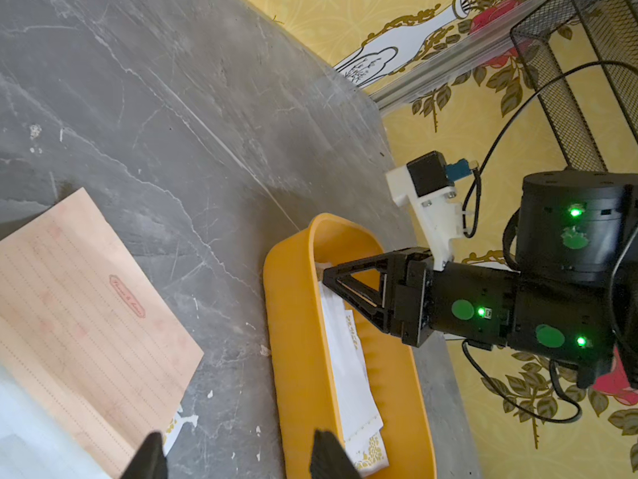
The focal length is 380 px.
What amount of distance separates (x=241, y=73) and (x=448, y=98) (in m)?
0.537

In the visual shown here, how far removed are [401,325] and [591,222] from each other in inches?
5.12

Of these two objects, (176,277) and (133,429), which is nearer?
(133,429)

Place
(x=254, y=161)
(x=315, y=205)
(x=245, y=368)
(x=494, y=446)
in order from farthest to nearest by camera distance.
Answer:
(x=494, y=446), (x=315, y=205), (x=254, y=161), (x=245, y=368)

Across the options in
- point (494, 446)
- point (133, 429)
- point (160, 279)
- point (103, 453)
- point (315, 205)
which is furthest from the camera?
point (494, 446)

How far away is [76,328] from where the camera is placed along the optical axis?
0.613 feet

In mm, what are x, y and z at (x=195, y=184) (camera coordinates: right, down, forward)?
(-105, -44, 307)

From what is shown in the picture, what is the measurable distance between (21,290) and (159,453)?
0.145 meters

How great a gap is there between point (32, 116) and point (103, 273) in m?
0.101

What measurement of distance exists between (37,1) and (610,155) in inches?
31.28

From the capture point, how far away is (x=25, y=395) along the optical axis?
16.0cm

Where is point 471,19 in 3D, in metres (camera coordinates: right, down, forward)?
(0.255, -0.361, 0.742)

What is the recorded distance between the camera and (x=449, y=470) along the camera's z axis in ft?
1.911

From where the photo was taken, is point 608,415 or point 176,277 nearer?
point 176,277

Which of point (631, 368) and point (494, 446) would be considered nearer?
point (631, 368)

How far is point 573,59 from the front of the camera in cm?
74.1

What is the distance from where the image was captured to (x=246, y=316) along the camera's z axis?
316 millimetres

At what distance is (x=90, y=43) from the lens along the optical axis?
0.833 ft

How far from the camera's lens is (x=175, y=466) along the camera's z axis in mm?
224

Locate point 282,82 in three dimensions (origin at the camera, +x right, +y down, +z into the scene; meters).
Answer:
(-0.052, -0.192, 0.500)

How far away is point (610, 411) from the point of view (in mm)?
689

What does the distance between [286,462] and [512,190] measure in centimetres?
64.1

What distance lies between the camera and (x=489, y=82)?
0.801 metres
